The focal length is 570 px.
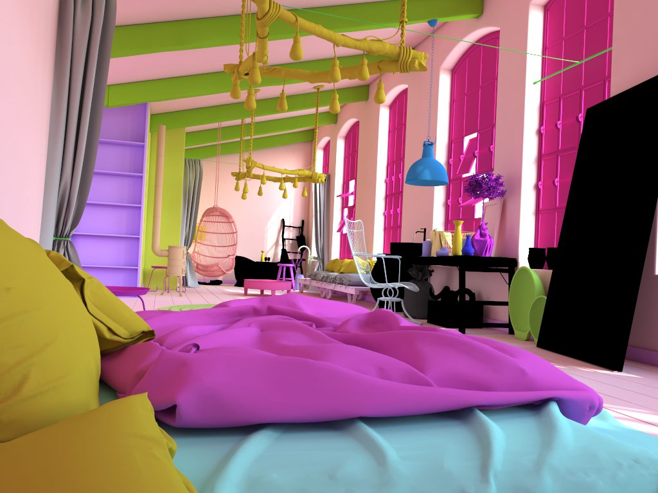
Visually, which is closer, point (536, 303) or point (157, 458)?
point (157, 458)

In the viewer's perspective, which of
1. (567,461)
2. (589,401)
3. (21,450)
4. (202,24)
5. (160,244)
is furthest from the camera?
(160,244)

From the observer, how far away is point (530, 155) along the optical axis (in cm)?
617

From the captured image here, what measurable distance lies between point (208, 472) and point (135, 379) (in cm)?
50

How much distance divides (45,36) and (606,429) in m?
4.01

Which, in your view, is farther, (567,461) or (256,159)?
(256,159)

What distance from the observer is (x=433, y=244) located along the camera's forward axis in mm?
7008

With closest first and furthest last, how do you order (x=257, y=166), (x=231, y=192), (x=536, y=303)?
(x=536, y=303)
(x=257, y=166)
(x=231, y=192)

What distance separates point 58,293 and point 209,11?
528 centimetres

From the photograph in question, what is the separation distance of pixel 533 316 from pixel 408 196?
389cm

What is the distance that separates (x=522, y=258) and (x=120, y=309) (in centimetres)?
497

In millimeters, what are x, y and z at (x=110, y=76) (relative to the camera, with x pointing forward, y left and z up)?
(7401, 2833, 2293)

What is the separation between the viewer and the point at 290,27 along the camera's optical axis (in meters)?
6.37

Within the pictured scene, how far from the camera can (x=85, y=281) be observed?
1.88 m

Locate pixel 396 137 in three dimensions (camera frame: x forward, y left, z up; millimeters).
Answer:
(10077, -1199, 2043)

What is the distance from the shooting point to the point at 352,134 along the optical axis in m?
12.5

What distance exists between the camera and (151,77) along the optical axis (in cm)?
777

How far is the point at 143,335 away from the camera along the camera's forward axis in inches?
81.3

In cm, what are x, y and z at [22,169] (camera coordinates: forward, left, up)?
(334, 180, 49)

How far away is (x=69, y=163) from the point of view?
411cm

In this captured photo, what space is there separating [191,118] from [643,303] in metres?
7.86

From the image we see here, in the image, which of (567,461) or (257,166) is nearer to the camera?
(567,461)

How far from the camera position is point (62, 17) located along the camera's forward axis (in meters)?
4.18
